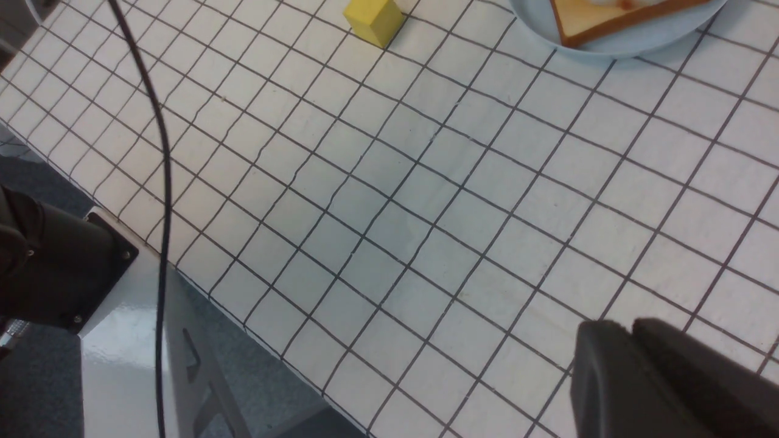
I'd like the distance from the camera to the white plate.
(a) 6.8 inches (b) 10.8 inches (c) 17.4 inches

c

